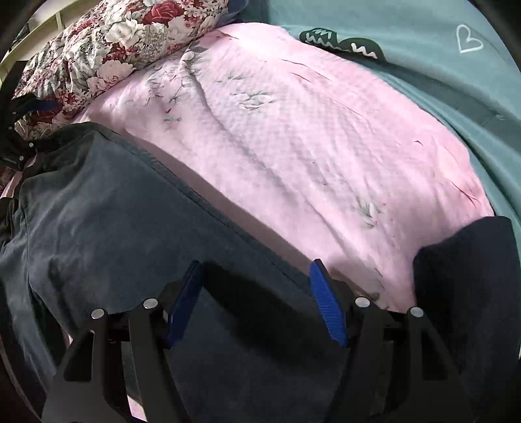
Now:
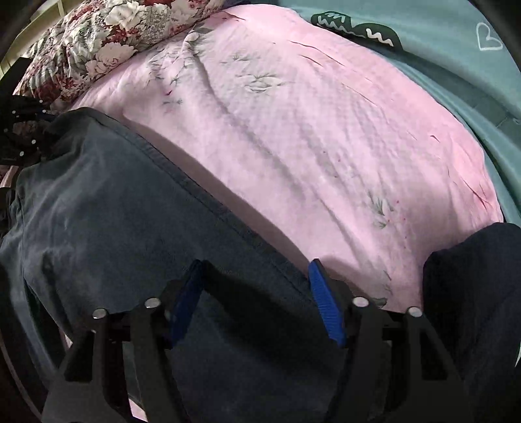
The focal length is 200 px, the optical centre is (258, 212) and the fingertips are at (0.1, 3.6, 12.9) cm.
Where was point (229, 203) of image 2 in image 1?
[228, 211]
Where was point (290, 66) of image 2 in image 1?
[281, 83]
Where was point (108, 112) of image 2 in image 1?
[110, 127]
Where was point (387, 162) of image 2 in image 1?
[373, 168]
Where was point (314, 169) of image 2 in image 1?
[305, 178]
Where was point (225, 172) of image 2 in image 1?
[224, 183]
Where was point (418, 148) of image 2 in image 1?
[403, 154]
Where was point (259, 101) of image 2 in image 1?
[253, 118]
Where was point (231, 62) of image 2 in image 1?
[226, 81]
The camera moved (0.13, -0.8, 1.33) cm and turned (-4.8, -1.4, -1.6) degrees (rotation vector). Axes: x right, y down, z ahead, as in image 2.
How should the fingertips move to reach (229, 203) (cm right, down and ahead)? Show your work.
Match in image 1: (228, 211)
Lens distortion: small
Corrected for the turn = (228, 211) rotated by (4.8, 1.4, 1.6) degrees = (233, 193)
Disparity in y = 193 - 203 = -10 px
Pixels from centre = 193 - 212 = -19 px
Depth = (focal length · move down - pixels from centre · move ahead) / disparity = (200 · (-0.8) - (-19) · 1.33) / (-10) = (-160 - (-25.27)) / (-10) = -134.73 / (-10) = 13.5 cm
Right of the camera = (x - centre x) · depth / focal length = (229 - 258) · 13.5 / 200 = -2.0 cm
Down from the camera = (y - centre y) · depth / focal length = (203 - 212) · 13.5 / 200 = -0.6 cm
Offset = (right, down, depth) - fingertips = (-2.0, -0.6, 13.5) - (0.1, 3.6, 12.9) = (-2.1, -4.2, 0.6) cm
Between the fingers? no
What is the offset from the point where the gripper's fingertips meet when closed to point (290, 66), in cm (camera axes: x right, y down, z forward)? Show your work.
Match in image 1: (281, 83)
Lens distortion: too large to triangulate
Depth ≈ 19.3 cm
Right of the camera ≈ 3.9 cm
Down from the camera ≈ -17.7 cm
Offset = (right, down, depth) - fingertips = (3.9, -17.7, 19.3) - (0.1, 3.6, 12.9) = (3.8, -21.3, 6.4) cm
Between the fingers? no
